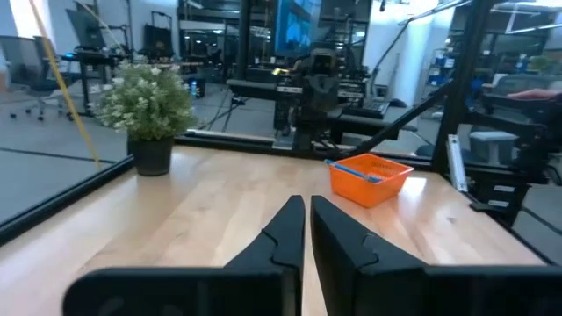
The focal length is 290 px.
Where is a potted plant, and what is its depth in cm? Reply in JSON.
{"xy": [143, 106], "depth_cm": 47.8}
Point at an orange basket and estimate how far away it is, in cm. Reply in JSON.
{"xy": [375, 188], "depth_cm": 51.1}
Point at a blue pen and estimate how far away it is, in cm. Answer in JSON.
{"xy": [335, 163], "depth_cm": 56.4}
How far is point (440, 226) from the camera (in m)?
0.483
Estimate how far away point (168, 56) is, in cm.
454.3
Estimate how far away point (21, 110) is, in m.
4.075
